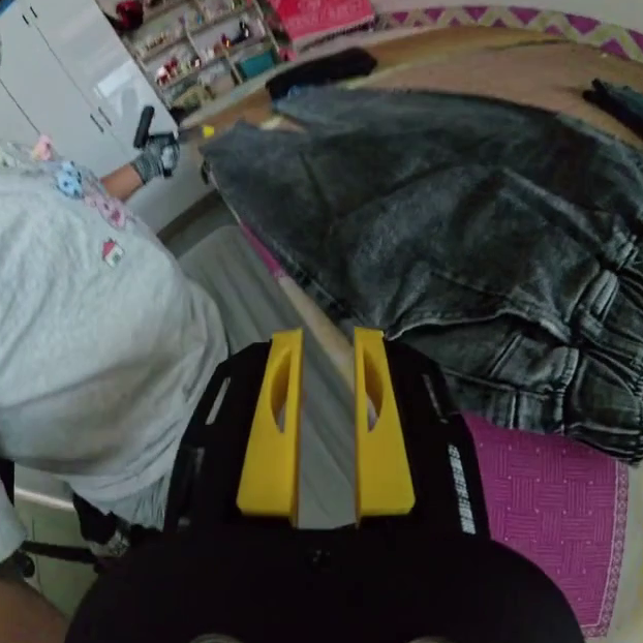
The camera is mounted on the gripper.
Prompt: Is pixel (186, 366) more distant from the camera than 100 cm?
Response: nope

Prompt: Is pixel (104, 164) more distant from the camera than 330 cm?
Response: nope

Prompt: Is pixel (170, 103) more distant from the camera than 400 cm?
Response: nope

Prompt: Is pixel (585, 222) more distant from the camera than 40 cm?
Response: nope

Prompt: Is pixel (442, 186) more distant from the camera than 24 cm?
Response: yep

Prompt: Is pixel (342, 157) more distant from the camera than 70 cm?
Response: nope

